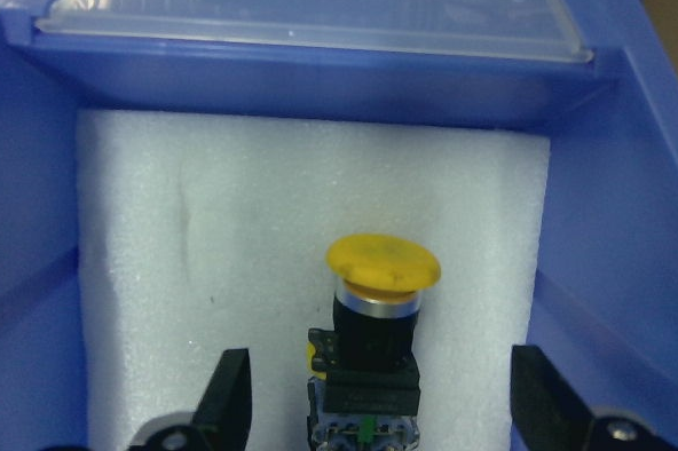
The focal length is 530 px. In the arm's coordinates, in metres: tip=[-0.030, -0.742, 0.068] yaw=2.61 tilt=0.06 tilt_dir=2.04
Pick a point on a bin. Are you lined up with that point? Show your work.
Bin: at (556, 58)
Going straight down, the gripper lands at: (372, 347)
Error right in the picture ≈ 0.055 m
Error up in the picture ≈ 0.090 m
Picture right, in the arm's axes = (cos(yaw), sin(yaw)) = (cos(2.61), sin(2.61)) = (-0.862, 0.507)
Picture up, in the arm's axes = (-sin(yaw), cos(yaw)) = (-0.507, -0.862)
Move = error right × picture right + error up × picture up = 0.055 × (-0.862, 0.507) + 0.090 × (-0.507, -0.862) = (-0.093, -0.050) m
Target = tip + move = (-0.030, -0.742) + (-0.093, -0.050) = (-0.123, -0.792) m
Length of the move = √((-0.093)² + (-0.050)²) = 0.106 m
Lined up (within 0.02 m)? 0.106 ≥ 0.02, so no
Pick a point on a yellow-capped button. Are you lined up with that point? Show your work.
Yellow-capped button: at (372, 261)
Going straight down, the gripper lands at: (372, 347)
Error right in the picture ≈ 0.001 m
Error up in the picture ≈ 0.028 m
Picture right, in the arm's axes = (cos(yaw), sin(yaw)) = (cos(2.61), sin(2.61)) = (-0.862, 0.507)
Picture up, in the arm's axes = (-sin(yaw), cos(yaw)) = (-0.507, -0.862)
Move = error right × picture right + error up × picture up = 0.001 × (-0.862, 0.507) + 0.028 × (-0.507, -0.862) = (-0.015, -0.024) m
Target = tip + move = (-0.030, -0.742) + (-0.015, -0.024) = (-0.045, -0.766) m
Length of the move = √((-0.015)² + (-0.024)²) = 0.028 m
Lined up (within 0.02 m)? 0.028 ≥ 0.02, so no
